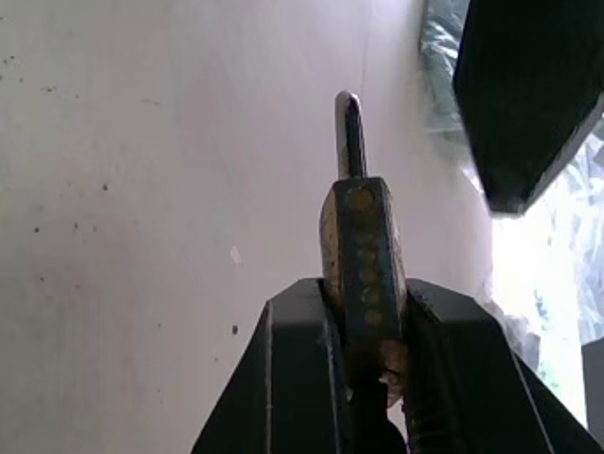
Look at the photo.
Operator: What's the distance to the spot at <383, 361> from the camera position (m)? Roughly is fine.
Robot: Roughly 0.08 meters.
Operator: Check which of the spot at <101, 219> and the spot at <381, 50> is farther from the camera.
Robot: The spot at <381, 50>.
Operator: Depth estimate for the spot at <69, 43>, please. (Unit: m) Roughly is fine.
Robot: Roughly 0.18 meters.
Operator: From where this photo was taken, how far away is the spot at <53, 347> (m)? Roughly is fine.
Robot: Roughly 0.17 meters.
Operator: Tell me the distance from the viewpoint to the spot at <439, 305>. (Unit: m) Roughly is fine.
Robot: Roughly 0.08 meters.
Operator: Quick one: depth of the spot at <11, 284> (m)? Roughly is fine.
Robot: Roughly 0.16 meters.
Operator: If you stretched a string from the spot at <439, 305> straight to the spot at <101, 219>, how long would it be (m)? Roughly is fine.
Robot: Roughly 0.13 meters.
